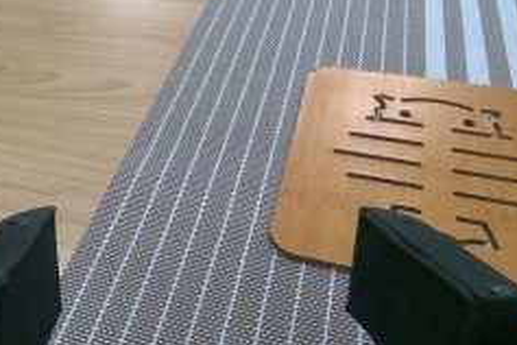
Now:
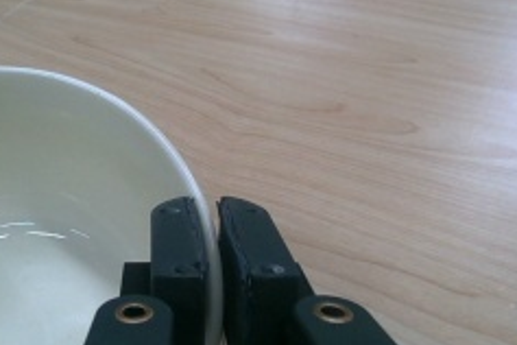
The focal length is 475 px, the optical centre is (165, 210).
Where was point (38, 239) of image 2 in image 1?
out of view
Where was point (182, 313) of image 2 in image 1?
on the gripper
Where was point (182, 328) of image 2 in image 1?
on the gripper
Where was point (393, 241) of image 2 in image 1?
[9, 164]
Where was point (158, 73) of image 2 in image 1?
out of view
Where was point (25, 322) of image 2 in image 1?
out of view
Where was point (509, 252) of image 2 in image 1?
[93, 157]
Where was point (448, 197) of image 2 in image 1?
[62, 125]
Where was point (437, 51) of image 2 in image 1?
[93, 15]
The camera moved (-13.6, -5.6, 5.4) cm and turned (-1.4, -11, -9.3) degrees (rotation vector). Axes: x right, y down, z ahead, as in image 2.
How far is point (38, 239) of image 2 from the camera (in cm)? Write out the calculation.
In image 1: out of view, so can't triangulate
Estimated depth ≈ 15.8 cm
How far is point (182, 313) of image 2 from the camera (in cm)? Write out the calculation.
In image 1: it moves with the camera, so can't triangulate
Estimated depth ≈ 7.5 cm
